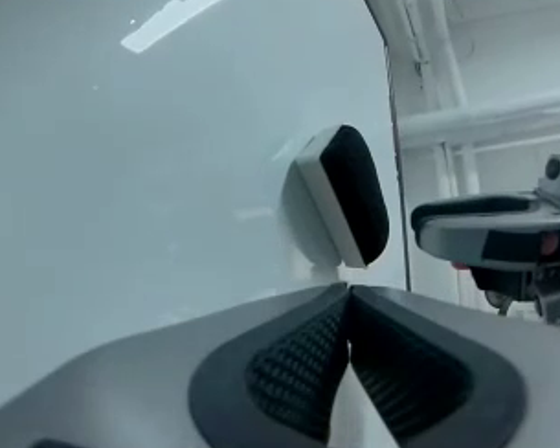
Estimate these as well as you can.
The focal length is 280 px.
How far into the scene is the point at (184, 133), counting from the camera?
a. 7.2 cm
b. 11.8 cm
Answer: b
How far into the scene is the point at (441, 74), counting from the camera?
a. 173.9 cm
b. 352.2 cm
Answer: a
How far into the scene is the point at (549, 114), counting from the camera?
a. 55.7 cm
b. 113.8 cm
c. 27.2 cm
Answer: b
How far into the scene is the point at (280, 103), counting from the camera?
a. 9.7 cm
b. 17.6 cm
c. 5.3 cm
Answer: b
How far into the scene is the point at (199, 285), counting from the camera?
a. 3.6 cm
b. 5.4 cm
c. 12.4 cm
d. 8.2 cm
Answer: c
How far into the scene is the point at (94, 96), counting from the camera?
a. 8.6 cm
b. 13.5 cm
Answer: a
